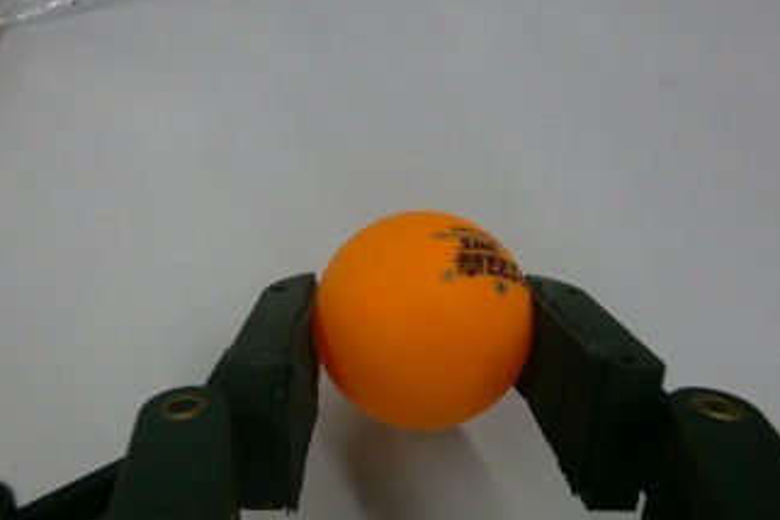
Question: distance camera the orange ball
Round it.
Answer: Approx. 7 cm.

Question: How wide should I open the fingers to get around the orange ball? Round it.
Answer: Approx. 3 cm.

